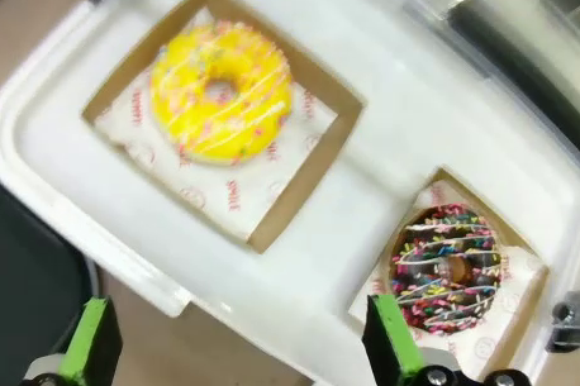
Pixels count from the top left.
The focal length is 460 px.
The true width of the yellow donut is 3.5 in.
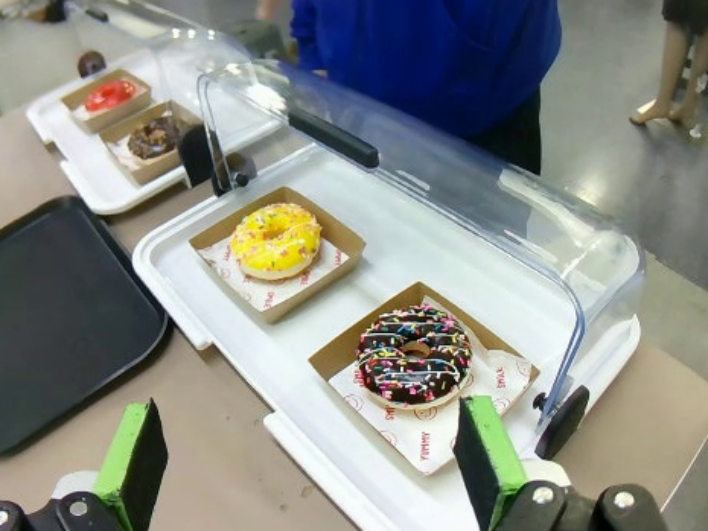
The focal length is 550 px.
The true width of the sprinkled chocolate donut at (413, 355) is 3.6 in.
